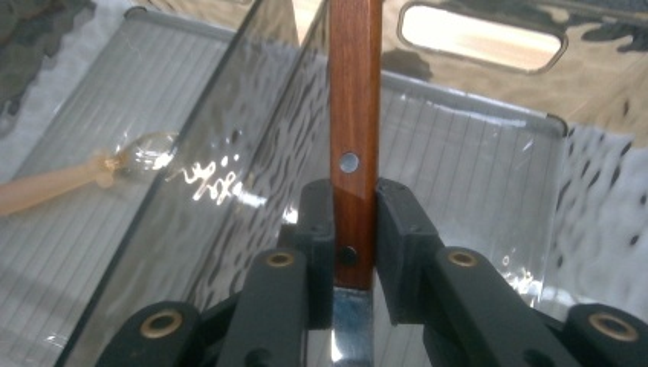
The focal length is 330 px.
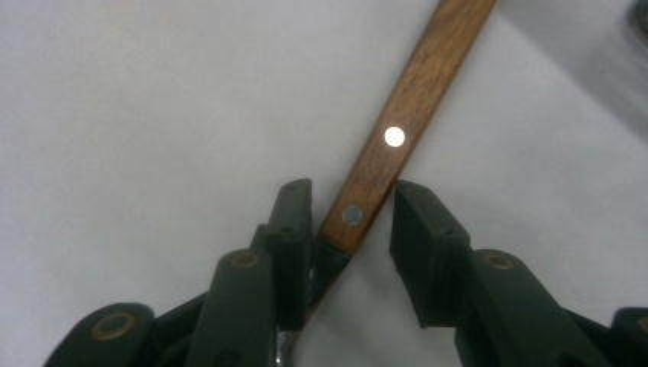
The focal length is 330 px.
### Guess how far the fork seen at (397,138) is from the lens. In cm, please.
9.2 centimetres from the camera.

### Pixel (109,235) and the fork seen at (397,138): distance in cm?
About 10.3 centimetres.

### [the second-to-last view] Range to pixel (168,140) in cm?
About 22.5 centimetres from the camera.

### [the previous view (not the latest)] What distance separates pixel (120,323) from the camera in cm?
I'd estimate 13.6 centimetres.

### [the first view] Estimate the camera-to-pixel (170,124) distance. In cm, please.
It's 22.9 centimetres away.

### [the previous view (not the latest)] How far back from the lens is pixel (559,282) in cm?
I'd say 16.6 centimetres.

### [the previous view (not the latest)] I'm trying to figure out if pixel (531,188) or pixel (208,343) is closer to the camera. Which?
I'd say pixel (208,343).

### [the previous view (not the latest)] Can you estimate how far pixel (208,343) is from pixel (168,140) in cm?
Around 19.3 centimetres, point to point.

